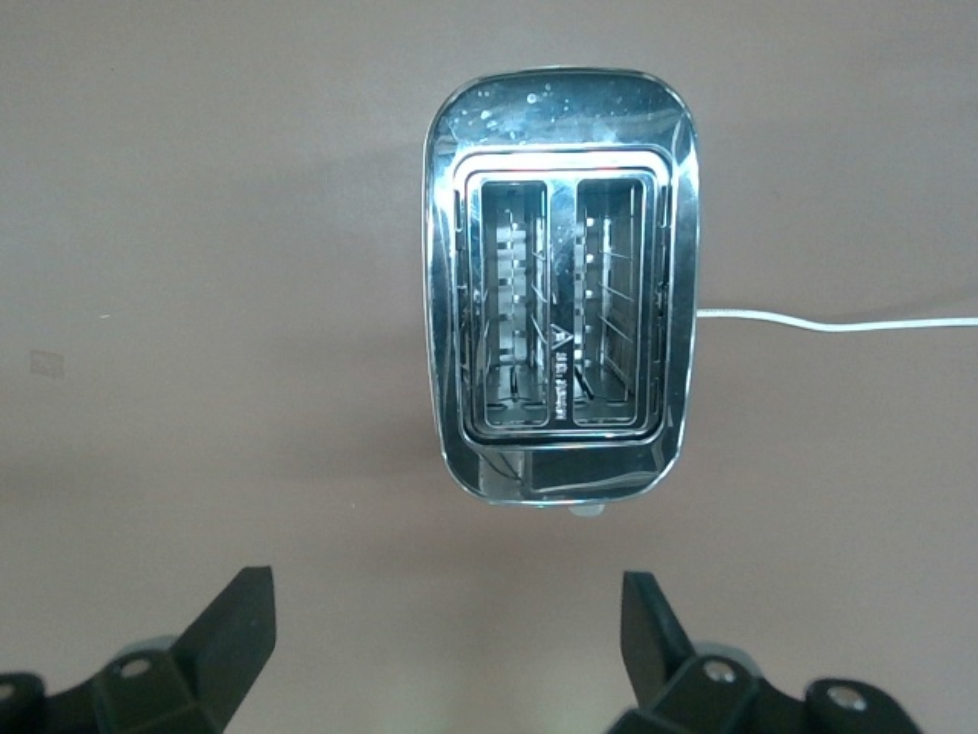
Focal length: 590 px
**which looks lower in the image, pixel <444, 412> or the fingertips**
In the image, the fingertips appear lower than pixel <444, 412>.

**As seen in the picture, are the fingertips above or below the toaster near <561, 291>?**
The fingertips appear below the toaster near <561, 291> in the picture.

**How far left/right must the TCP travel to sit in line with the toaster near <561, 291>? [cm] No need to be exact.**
About 5 cm to the right.

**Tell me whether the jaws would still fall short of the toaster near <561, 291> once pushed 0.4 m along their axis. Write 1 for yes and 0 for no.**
0

